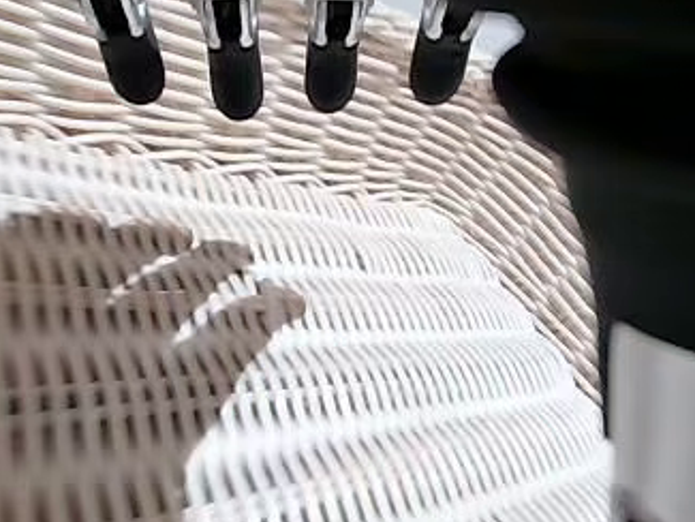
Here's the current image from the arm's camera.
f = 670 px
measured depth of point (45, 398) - 137 mm
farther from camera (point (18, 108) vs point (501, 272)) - Point (501, 272)
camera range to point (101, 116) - 214 mm
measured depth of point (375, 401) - 212 mm
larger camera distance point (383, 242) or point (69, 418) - Point (383, 242)
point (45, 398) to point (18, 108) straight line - 103 mm
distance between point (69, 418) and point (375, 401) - 102 mm
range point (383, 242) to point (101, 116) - 124 mm
